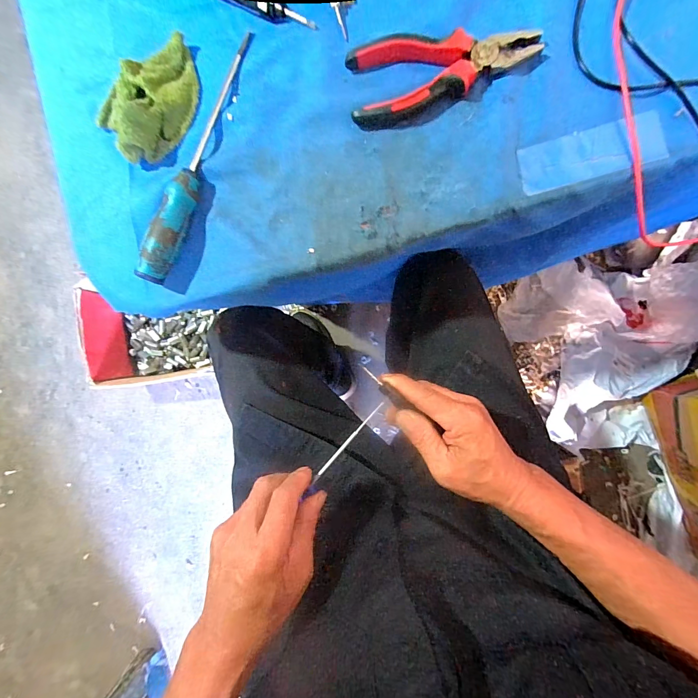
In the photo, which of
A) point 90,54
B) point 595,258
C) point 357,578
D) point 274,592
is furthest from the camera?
point 595,258

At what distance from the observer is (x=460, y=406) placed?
30.8 cm

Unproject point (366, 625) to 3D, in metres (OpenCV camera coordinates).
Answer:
(0.013, 0.202, 0.256)

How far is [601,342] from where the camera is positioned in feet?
2.59

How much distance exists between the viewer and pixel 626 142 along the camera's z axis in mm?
289

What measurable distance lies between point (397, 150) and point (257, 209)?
0.14 meters

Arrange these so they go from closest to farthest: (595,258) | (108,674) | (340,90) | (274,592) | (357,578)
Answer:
1. (274,592)
2. (357,578)
3. (340,90)
4. (595,258)
5. (108,674)

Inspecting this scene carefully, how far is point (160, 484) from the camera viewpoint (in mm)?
1007

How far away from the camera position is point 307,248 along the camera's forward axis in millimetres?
323

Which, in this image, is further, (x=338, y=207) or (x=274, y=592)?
(x=338, y=207)

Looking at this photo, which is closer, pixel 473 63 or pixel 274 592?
pixel 274 592

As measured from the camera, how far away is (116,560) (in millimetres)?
1023

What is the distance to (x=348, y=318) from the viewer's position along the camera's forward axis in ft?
3.16

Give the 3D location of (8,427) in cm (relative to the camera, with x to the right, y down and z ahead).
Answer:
(-105.2, 24.4, 108.1)

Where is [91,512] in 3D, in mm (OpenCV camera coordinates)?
(-761, 482, 1032)

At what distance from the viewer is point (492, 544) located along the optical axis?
1.018ft

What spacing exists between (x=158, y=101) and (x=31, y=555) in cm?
139.4

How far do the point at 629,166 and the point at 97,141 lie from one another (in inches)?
19.33

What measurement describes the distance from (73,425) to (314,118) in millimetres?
1171

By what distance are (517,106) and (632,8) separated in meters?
0.12

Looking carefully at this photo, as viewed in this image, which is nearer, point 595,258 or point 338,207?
point 338,207

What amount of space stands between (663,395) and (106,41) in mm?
1107

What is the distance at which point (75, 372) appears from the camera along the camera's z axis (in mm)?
1057
